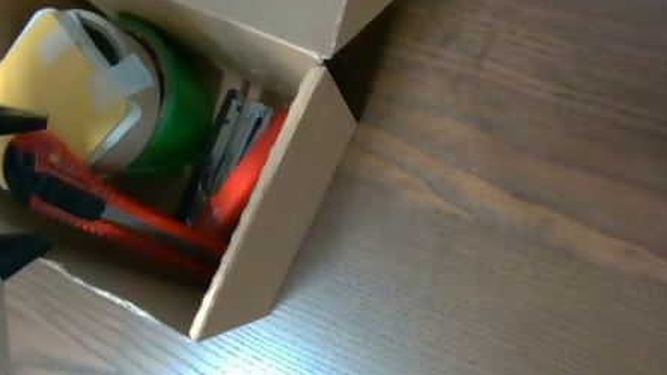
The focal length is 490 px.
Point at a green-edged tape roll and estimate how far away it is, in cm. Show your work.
Pixel: (179, 137)
Endpoints: (163, 38), (173, 172)
Apparent size = sqrt((173 - 163)^2 + (172 - 38)^2) = 134 px
Real size: about 7.9 cm
Distance = focal length * real size / apparent size = 490 * 7.9 / 134 = 28.9 cm
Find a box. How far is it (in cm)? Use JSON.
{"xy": [270, 23], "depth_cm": 20.6}
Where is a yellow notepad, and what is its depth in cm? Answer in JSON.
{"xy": [42, 80], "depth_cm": 23.1}
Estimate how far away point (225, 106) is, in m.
0.310
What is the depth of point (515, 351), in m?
0.275
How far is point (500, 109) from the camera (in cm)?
28.0
